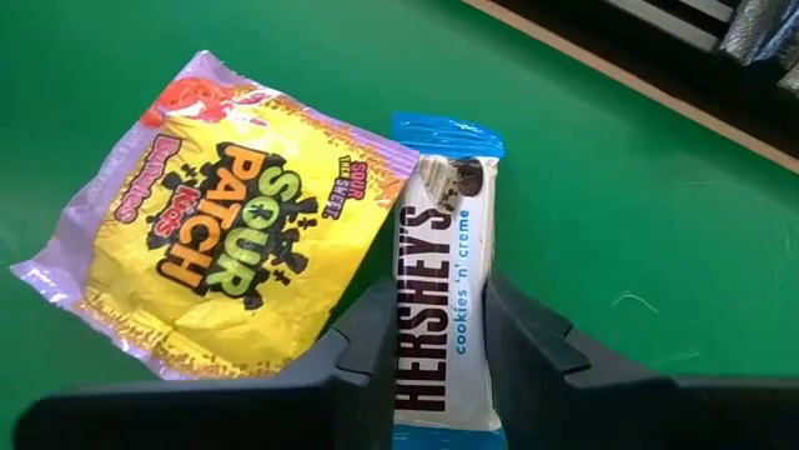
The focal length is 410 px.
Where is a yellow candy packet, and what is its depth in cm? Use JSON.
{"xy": [201, 256], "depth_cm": 8.2}
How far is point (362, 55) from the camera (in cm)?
11.3
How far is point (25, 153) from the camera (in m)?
0.103
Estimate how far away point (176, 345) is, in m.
0.079
